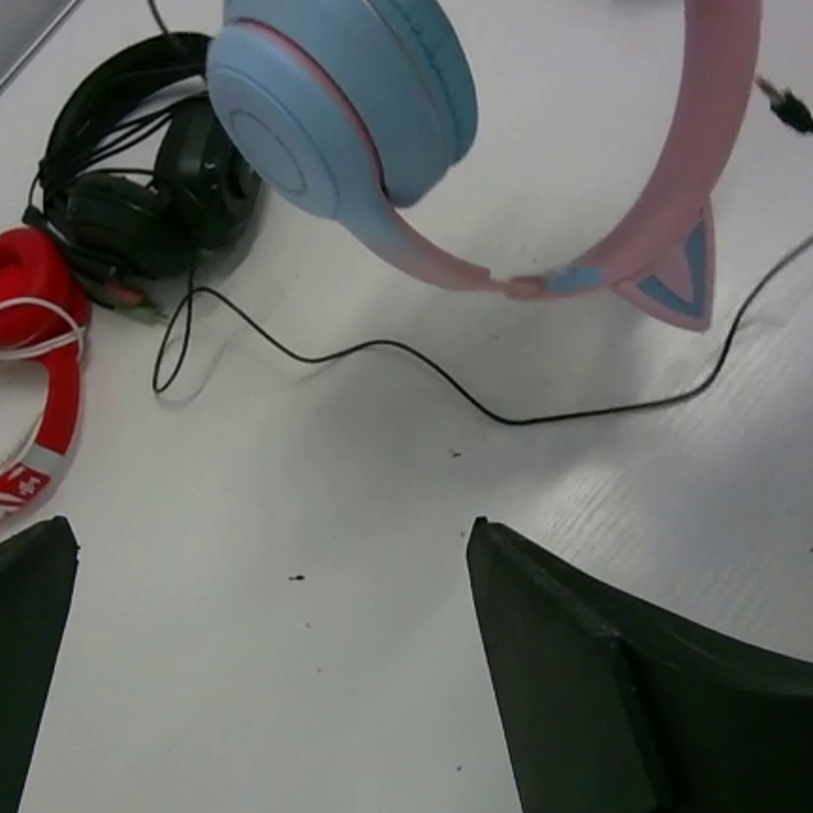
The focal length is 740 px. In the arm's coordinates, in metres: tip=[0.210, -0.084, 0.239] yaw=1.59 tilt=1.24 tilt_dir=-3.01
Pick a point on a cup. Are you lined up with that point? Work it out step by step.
Cup: at (343, 93)
Going straight down, the gripper lands at: (448, 645)
Error right in the picture: about 0.014 m, after correcting for the viewing angle (in raw pixels, the point is left of the landing spot)
Error up in the picture: about 0.130 m
Picture right, in the arm's axes = (cos(yaw), sin(yaw)) = (cos(1.59), sin(1.59)) = (-0.019, 1.000)
Picture up, in the arm's axes = (-sin(yaw), cos(yaw)) = (-1.000, -0.019)
Move = error right * picture right + error up * picture up = 0.014 * (-0.019, 1.000) + 0.130 * (-1.000, -0.019) = (-0.130, 0.012) m
Goal = tip + move = (0.210, -0.084) + (-0.130, 0.012) = (0.080, -0.072) m
Distance to move = sqrt((-0.130)^2 + 0.012^2) = 0.131 m
Lined up (within 0.02 m)? 0.131 >= 0.02, so no
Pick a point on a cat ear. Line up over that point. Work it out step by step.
Cat ear: at (672, 288)
Going straight down, the gripper lands at: (448, 645)
Error right in the picture: about 0.113 m
Error up in the picture: about 0.126 m
Picture right, in the arm's axes = (cos(yaw), sin(yaw)) = (cos(1.59), sin(1.59)) = (-0.019, 1.000)
Picture up, in the arm's axes = (-sin(yaw), cos(yaw)) = (-1.000, -0.019)
Move = error right * picture right + error up * picture up = 0.113 * (-0.019, 1.000) + 0.126 * (-1.000, -0.019) = (-0.128, 0.111) m
Goal = tip + move = (0.210, -0.084) + (-0.128, 0.111) = (0.082, 0.027) m
Distance to move = sqrt((-0.128)^2 + 0.111^2) = 0.169 m
Lined up to begin with (within 0.02 m)? 0.169 >= 0.02, so no
